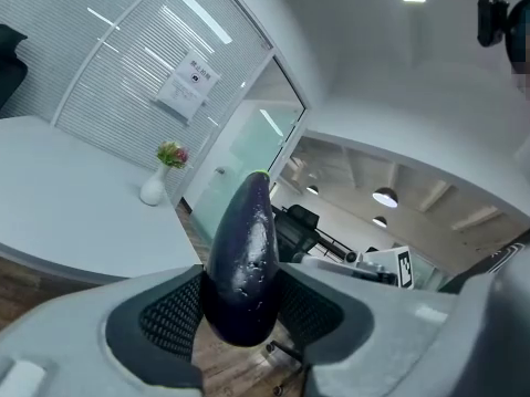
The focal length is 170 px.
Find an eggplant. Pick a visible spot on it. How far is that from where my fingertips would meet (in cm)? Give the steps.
Where the fingertips would meet: pixel (257, 261), depth ≈ 11.0 cm
Eggplant: pixel (243, 251), depth ≈ 10.4 cm
Ahead = object depth - fingertip depth = 10.4 - 11.0 = -0.6 cm
Right of the fingertips ≈ -0.9 cm
Down from the fingertips ≈ -1.0 cm
Straight-line distance = √(ahead² + right² + down²) = √((-0.6)² + (-0.9)² + (-1.0)²) = 1.5 cm
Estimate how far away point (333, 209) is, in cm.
557.4
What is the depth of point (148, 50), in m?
0.890
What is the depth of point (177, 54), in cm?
101.6
